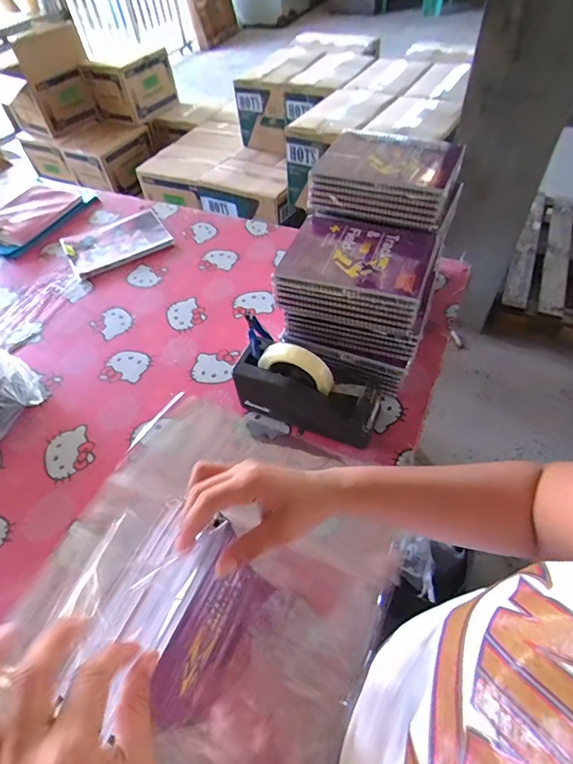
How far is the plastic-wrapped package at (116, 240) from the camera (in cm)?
94.4
